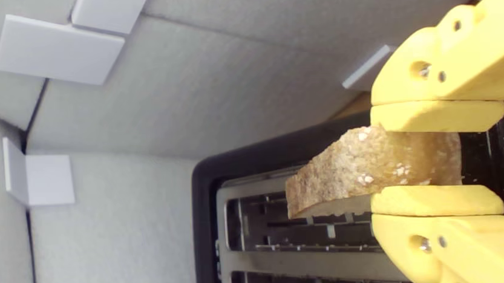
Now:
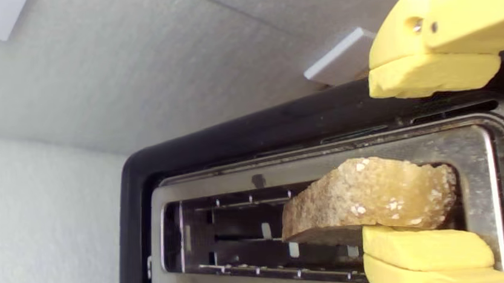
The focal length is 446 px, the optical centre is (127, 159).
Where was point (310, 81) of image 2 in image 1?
[348, 90]
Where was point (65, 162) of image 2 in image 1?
[143, 167]
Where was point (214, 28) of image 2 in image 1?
[260, 58]
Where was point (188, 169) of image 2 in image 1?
[242, 174]
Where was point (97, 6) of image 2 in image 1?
[167, 54]
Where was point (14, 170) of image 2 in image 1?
[106, 177]
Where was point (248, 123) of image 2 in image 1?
[285, 141]
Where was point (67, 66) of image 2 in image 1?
[145, 97]
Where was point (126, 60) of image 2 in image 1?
[190, 88]
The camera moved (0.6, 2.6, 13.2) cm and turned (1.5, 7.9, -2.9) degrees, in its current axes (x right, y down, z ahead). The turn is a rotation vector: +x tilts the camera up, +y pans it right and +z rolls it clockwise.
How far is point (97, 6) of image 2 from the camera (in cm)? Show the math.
Same point in image 1: (167, 54)
Lens distortion: small
Without the rotation = (167, 54) rotated by (-1.5, -7.9, 2.9) degrees = (110, 67)
Shift in y = 67 − 6 = 61 px
Pixels from centre = 67 − 159 = -92 px
Depth = (focal length × move down − pixels from centre × move ahead) ÷ shift = (446 × 2.6 − (-92) × 13.2) ÷ 61 = (1159.6 − (-1214.4)) ÷ 61 = 2374 ÷ 61 = 38.9 cm
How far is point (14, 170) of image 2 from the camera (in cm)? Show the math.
Same point in image 1: (106, 177)
Lens distortion: small
Without the rotation = (106, 177) rotated by (-1.5, -7.9, 2.9) degrees = (42, 186)
Shift in x = 42 − 14 = 28 px
Pixels from centre = 42 − 127 = -85 px
Depth = (focal length × move right − pixels from centre × move ahead) ÷ shift = (446 × 0.6 − (-85) × 13.2) ÷ 28 = (267.6 − (-1122)) ÷ 28 = 1389.6 ÷ 28 = 49.6 cm
